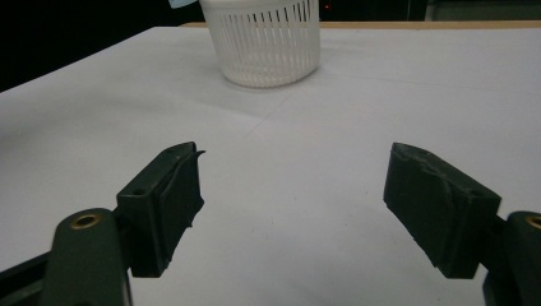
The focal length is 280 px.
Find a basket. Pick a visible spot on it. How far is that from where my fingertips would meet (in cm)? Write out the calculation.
Where the fingertips would meet: pixel (291, 169), depth ~ 11.2 cm
Basket: pixel (263, 29), depth ~ 27.1 cm
Forward = object depth - fingertip depth = 27.1 - 11.2 = 15.9 cm
Right of the fingertips ~ -1.5 cm
Down from the fingertips ~ -12.7 cm
Straight-line distance = sqrt(forward**2 + right**2 + down**2) = sqrt(15.9**2 + (-1.5)**2 + (-12.7)**2) = 20.4 cm
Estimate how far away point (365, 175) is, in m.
0.188
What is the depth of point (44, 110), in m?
0.377
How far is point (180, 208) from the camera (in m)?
0.080
